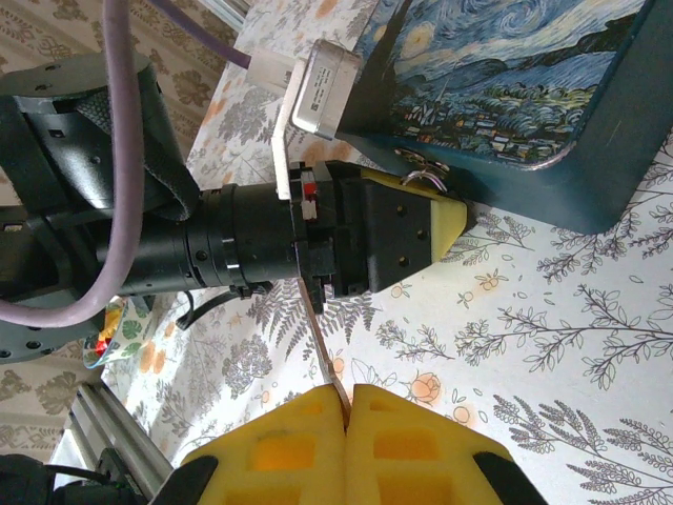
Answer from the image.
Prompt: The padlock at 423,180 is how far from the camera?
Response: approximately 23.8 centimetres

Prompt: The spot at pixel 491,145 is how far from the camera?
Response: approximately 16.8 centimetres

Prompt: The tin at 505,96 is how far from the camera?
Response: approximately 17.2 centimetres

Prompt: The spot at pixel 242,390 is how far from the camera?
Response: approximately 35.4 centimetres

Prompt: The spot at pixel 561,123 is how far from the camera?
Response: approximately 15.0 centimetres

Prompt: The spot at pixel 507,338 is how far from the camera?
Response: approximately 21.2 centimetres

